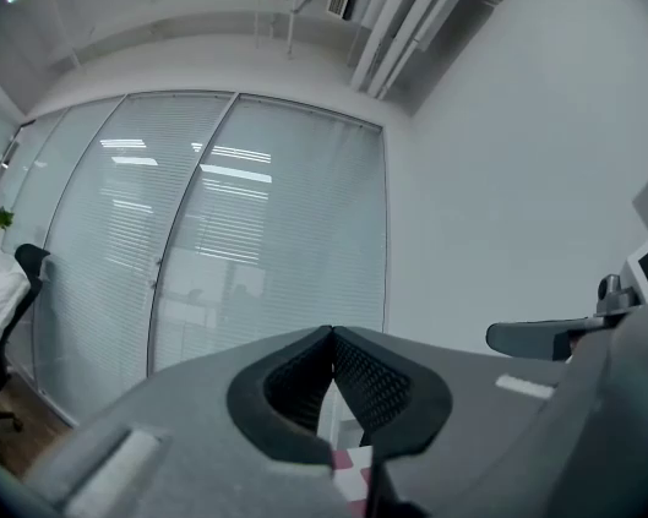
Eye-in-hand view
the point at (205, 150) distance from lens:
0.811 metres
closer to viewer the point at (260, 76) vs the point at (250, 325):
the point at (250, 325)
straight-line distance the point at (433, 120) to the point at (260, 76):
1.308 metres
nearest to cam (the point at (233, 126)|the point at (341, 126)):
the point at (233, 126)
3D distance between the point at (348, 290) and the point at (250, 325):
0.454 metres
